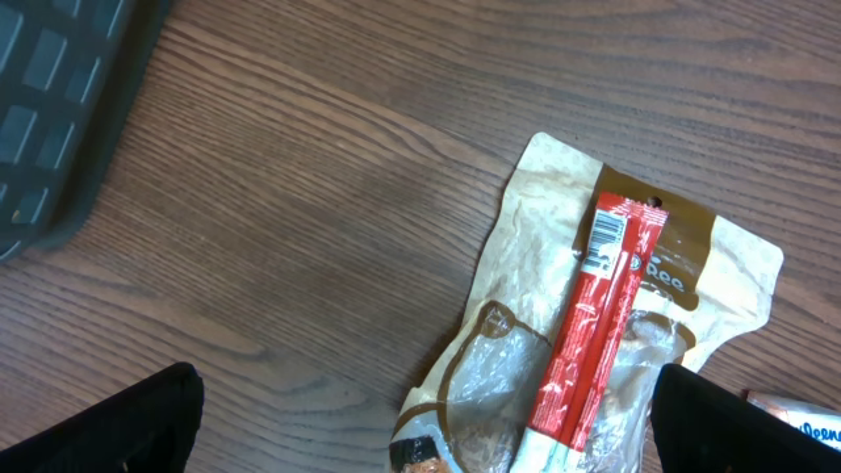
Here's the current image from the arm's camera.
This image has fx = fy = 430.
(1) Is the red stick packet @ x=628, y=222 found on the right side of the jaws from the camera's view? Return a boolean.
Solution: true
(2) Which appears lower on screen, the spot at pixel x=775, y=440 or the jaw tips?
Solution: the spot at pixel x=775, y=440
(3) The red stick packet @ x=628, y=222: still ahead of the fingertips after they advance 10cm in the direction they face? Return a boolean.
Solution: true
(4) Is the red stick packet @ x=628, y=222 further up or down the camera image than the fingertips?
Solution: up
